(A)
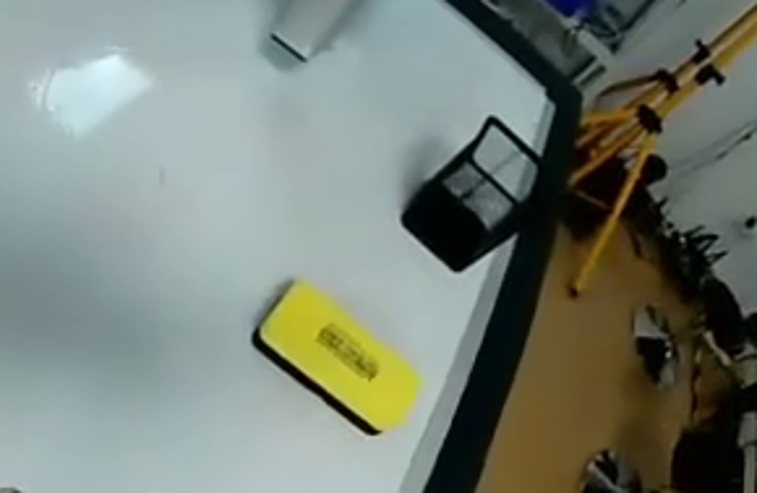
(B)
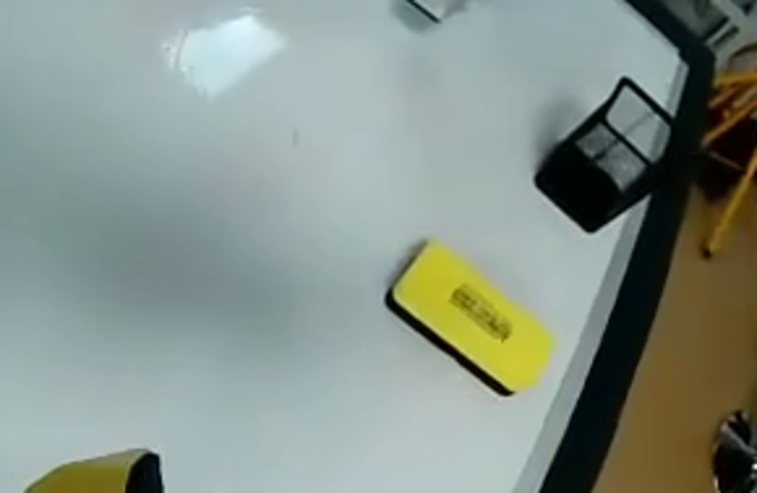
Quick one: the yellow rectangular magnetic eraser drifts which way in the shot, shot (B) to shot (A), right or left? left
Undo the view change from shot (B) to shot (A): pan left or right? left
